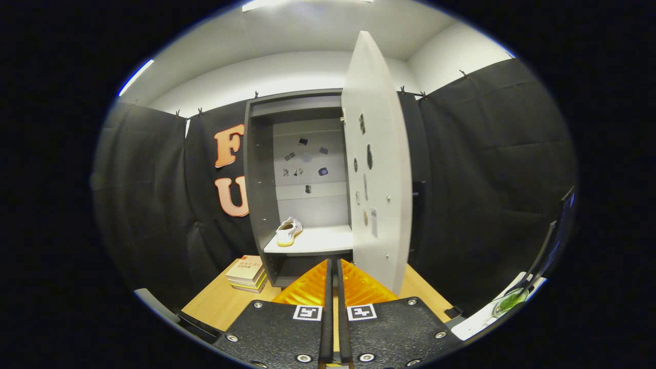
When you look at this photo, can you tell me which of the two, the spot at pixel [359, 132] or the pale shoe, is positioned farther away from the camera that took it? Reply in plain English. The pale shoe, by depth.
How much greater is the camera distance to the spot at pixel [453, 94] than to the spot at pixel [373, 132]? Report lengths in cm. Reply in plain English. Approximately 44.1 centimeters.
distance camera the shoe cabinet near [260, 194]
Report lengths in cm. Reply in plain English. Roughly 58.5 centimeters.
